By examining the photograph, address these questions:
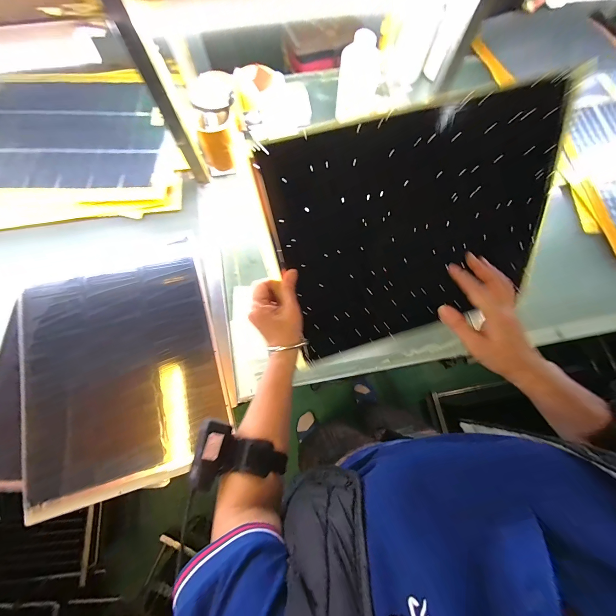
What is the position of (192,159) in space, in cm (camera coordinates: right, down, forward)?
(-23.4, -30.1, 54.2)

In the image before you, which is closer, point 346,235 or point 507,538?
point 507,538

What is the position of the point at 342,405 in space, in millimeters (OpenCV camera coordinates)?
(157, 446, 1218)

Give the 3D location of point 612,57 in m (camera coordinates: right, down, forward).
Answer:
(0.849, -0.700, 0.746)

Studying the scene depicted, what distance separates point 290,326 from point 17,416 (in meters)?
0.536

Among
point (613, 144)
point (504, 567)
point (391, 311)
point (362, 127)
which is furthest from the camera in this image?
point (613, 144)

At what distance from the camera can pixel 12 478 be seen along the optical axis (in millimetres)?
436

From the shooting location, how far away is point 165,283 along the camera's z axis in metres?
0.532

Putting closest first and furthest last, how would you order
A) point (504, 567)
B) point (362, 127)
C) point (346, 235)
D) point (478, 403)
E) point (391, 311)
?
point (504, 567) < point (362, 127) < point (346, 235) < point (391, 311) < point (478, 403)

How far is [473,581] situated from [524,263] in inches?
19.49

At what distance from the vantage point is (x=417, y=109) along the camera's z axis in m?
0.306

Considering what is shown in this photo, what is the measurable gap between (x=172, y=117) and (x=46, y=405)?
21.98 inches

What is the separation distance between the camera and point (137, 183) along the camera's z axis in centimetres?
59.0

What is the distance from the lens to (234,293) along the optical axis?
1.797 feet

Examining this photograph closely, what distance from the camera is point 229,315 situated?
533 mm

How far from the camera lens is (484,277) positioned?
1.144ft

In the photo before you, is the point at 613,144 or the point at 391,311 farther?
the point at 613,144

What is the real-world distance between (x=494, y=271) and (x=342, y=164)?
24.1cm

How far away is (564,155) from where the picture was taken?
0.658m

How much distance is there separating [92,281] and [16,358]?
0.184 meters

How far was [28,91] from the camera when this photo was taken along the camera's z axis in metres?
0.681

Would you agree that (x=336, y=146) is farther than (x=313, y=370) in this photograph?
No

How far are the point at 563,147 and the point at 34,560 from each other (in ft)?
6.517
